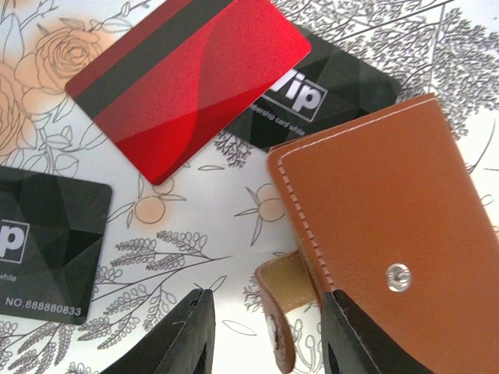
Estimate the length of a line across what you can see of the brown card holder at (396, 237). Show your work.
True size ≈ 8.7 cm
Opposite edges: (263, 308), (491, 228)
Apparent size = √((491 − 263)² + (308 − 228)²) = 242 px
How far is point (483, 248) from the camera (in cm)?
11.8
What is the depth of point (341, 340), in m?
0.075
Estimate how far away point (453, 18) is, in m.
0.146
